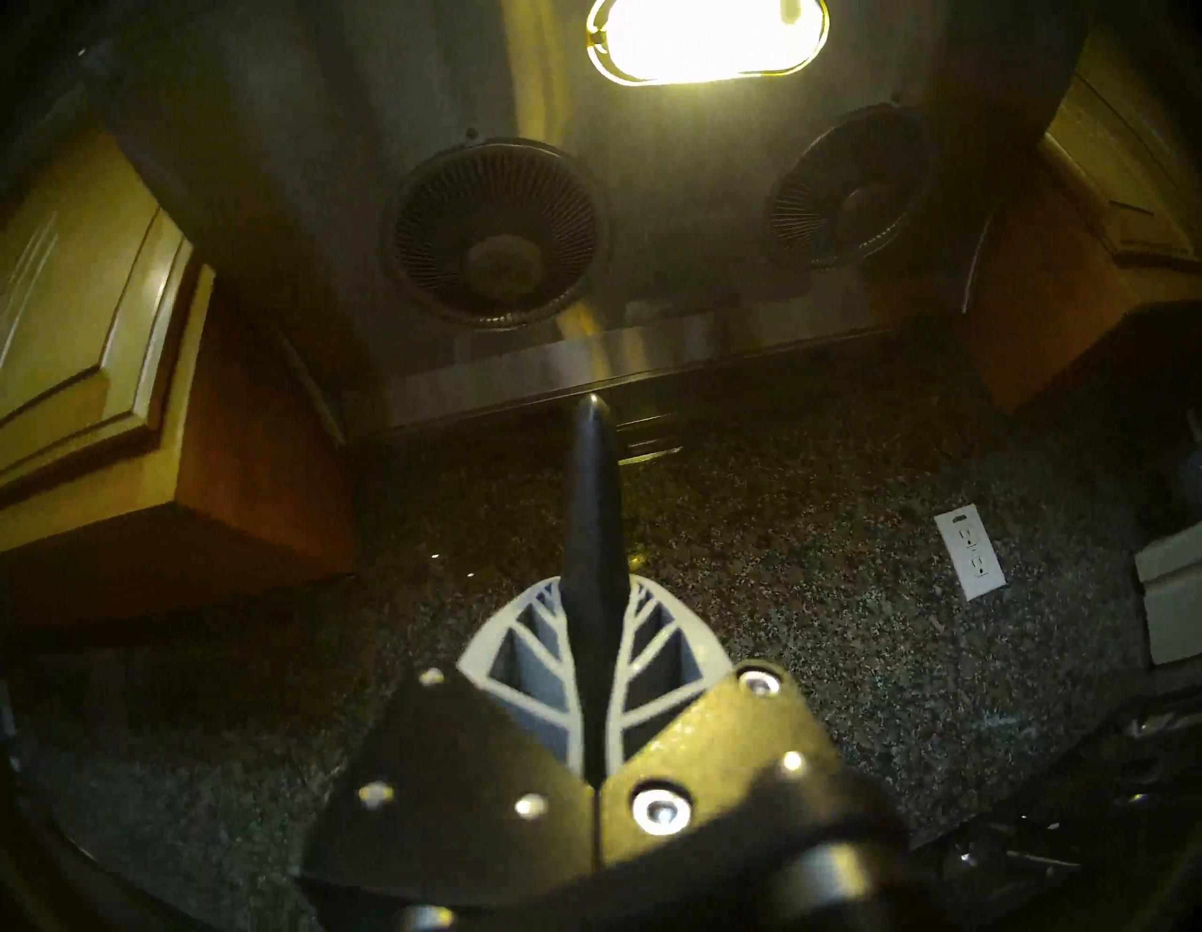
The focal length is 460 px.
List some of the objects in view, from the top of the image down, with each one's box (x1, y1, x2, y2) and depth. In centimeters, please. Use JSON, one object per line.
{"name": "stainless steel range hood", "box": [81, 0, 1078, 436], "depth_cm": 27.8}
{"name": "white electrical outlet", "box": [935, 505, 1007, 600], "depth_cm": 50.7}

